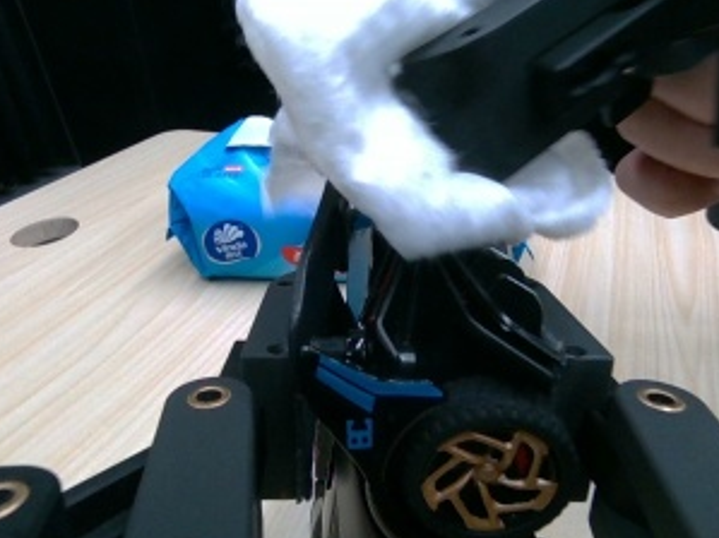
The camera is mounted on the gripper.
Operator: The gold-spoked wheel seen at 482,464: less than 100 millimeters from camera? (yes/no)
Robot: yes
Operator: Is the small black toy car seen at 448,349 located more distant from the camera compared to pixel 244,207? (yes/no)
Robot: no
Operator: Please estimate how far the gold-spoked wheel seen at 482,464 lies from the small black toy car seen at 448,349. (Unit: mm)
Robot: 16
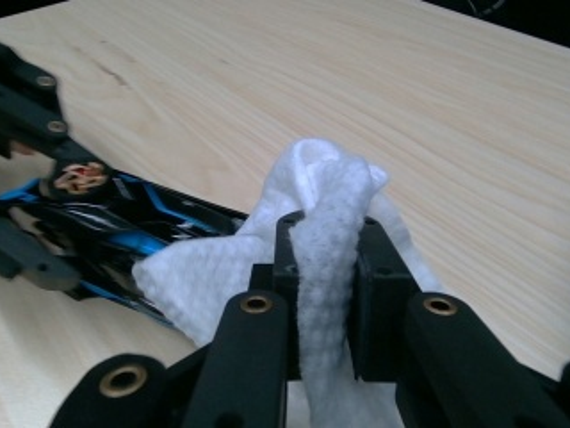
Operator: Pixel 143,65: less than 170 millimeters from camera? (yes/no)
Robot: no
Operator: Is pixel 423,193 located more distant from the camera compared to the white wipe seen at 314,234? (yes/no)
Robot: yes
Operator: Please estimate how far the white wipe seen at 314,234 lies from pixel 150,136. (Unit: mm)
Robot: 215
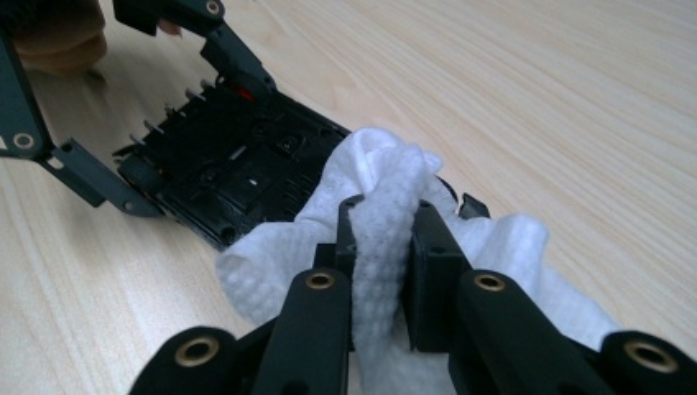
Operator: The crumpled white wipe seen at 387,190: less than 67 millimeters from camera? (yes/no)
Robot: no
Operator: Is pixel 630,267 located more distant from the camera compared to pixel 115,111? (yes/no)
Robot: no
Operator: Please estimate how far the crumpled white wipe seen at 387,190 lies from pixel 329,246. (Unit: mm)
Robot: 19
